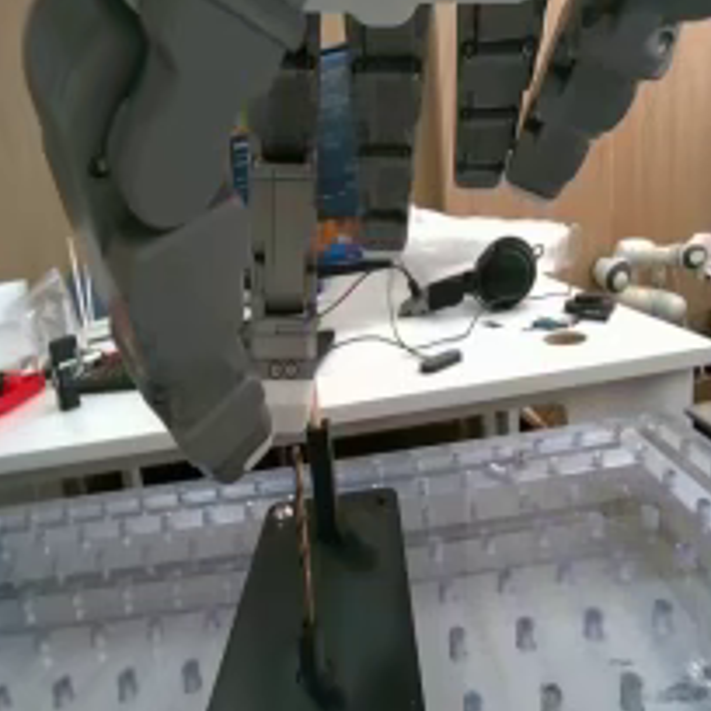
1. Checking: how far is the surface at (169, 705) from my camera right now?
About 16.7 centimetres.
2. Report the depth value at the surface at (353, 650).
Somewhere near 16.3 centimetres.
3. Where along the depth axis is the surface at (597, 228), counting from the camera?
That's 241.6 centimetres.
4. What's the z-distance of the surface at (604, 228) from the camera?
It's about 241.9 centimetres away.
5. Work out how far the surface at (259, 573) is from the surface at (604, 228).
263.5 centimetres
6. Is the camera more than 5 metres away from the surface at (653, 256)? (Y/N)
N
